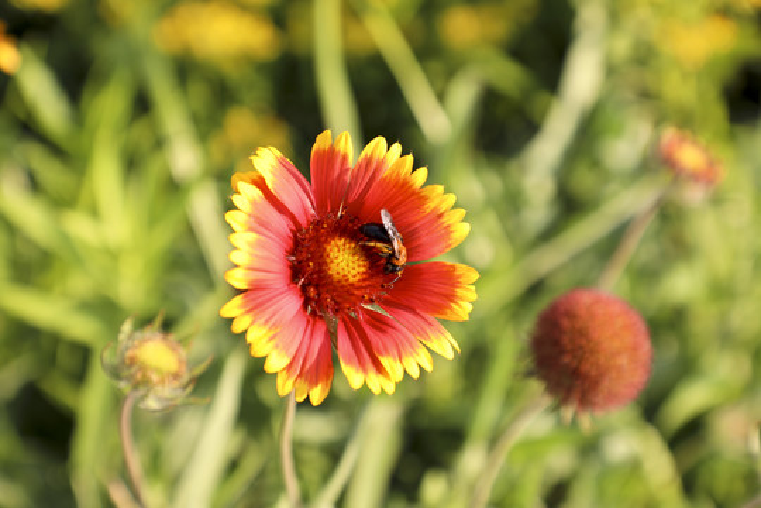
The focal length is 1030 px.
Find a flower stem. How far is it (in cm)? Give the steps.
Location: (627, 246)
Edge pixels: (601, 288), (663, 192)
Size in the image = √((663 - 601)² + (288 - 192)²) = 114 px
True size ≈ 3.6 cm
Depth = focal length × true size / size in the image = 1030 × 3.6 / 114 = 32.5 cm
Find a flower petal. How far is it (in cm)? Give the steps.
Location: (415, 210)
Edge pixels: (376, 179), (458, 243)
Size in the image = √((458 - 376)² + (243 - 179)²) = 104 px
True size ≈ 2.3 cm
Depth = focal length × true size / size in the image = 1030 × 2.3 / 104 = 22.8 cm
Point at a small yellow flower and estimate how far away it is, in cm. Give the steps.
Location: (151, 366)
Edge pixels: (117, 342), (188, 392)
Size in the image = √((188 - 117)² + (392 - 342)²) = 87 px
True size ≈ 1.9 cm
Depth = focal length × true size / size in the image = 1030 × 1.9 / 87 = 22.5 cm
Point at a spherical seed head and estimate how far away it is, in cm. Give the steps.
Location: (592, 350)
Edge pixels: (554, 301), (630, 401)
Size in the image = √((630 - 554)² + (401 - 301)²) = 126 px
True size ≈ 3.1 cm
Depth = focal length × true size / size in the image = 1030 × 3.1 / 126 = 25.3 cm
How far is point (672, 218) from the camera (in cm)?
43.3
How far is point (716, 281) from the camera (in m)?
0.40
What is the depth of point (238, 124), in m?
0.42
